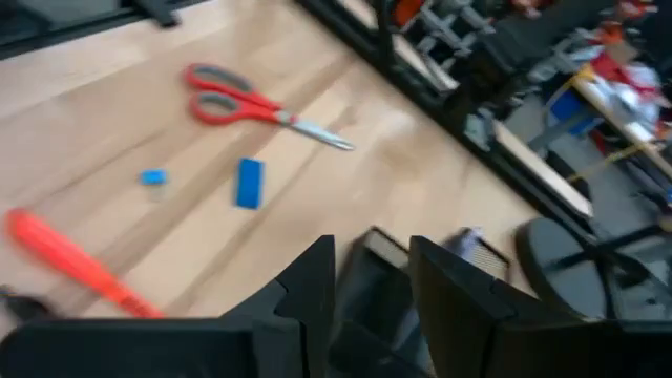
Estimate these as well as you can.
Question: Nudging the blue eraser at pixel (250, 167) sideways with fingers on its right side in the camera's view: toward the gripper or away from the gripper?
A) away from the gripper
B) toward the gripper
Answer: A

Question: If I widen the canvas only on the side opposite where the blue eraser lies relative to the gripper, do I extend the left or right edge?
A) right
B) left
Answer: A

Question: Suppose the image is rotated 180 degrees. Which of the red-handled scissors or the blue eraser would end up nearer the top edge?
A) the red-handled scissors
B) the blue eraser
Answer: B

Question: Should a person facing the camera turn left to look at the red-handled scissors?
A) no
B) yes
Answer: A

